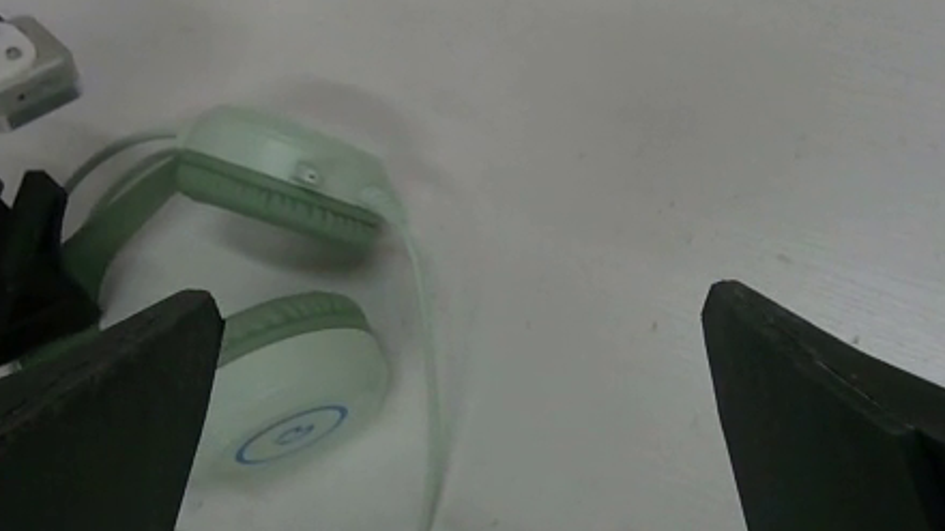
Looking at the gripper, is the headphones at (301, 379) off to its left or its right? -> left
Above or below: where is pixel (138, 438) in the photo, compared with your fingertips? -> below
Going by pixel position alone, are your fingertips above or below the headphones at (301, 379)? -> above
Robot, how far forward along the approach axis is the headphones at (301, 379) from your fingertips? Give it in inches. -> 3.4
